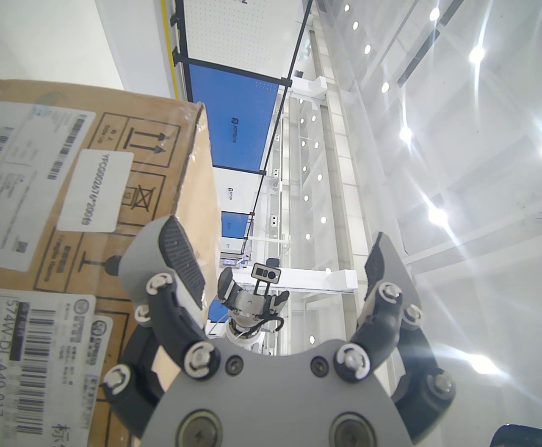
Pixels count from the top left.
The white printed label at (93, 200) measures 3 cm across.
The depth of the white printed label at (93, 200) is 11 cm.
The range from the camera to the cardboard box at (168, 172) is 12 cm.
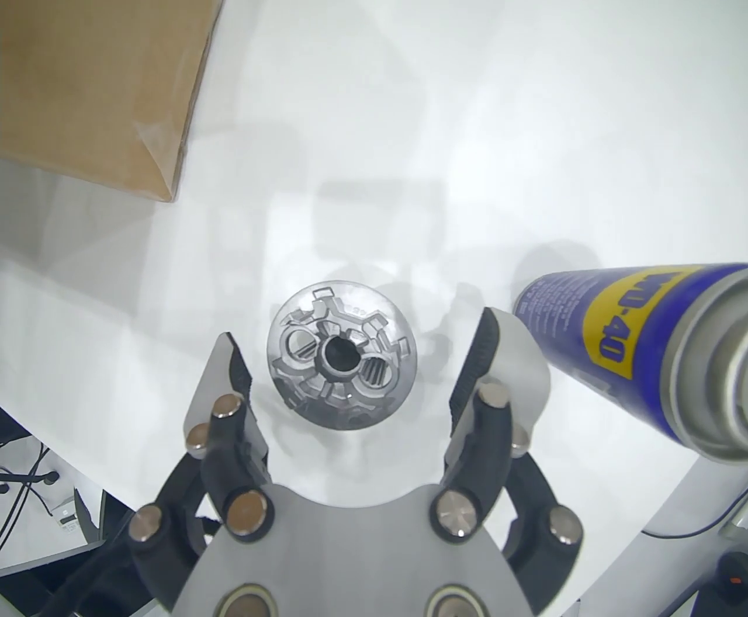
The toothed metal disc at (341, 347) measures 6 cm across.
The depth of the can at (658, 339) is 6 cm.
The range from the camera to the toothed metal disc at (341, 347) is 11 cm.
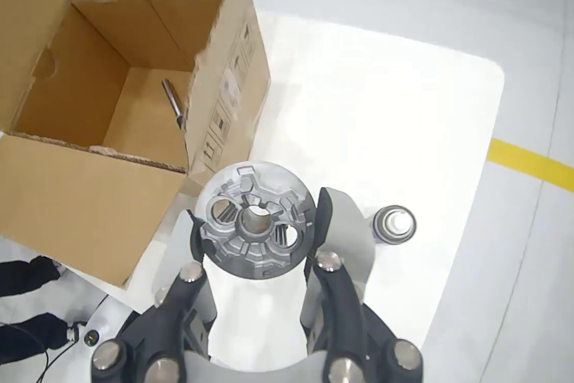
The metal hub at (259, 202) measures 5 cm across.
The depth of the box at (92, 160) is 28 cm.
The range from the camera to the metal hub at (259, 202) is 11 cm.
